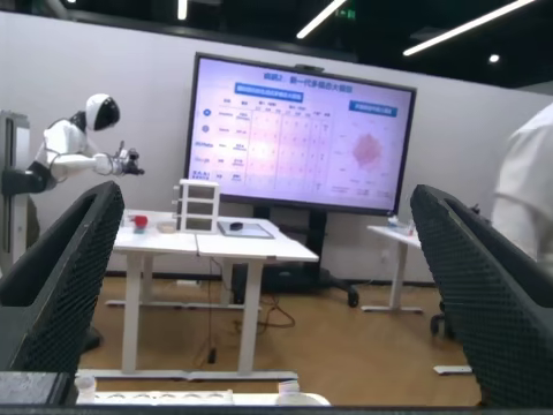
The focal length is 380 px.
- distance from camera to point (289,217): 3.59 meters
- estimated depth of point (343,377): 2.14 meters
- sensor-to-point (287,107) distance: 3.24 meters
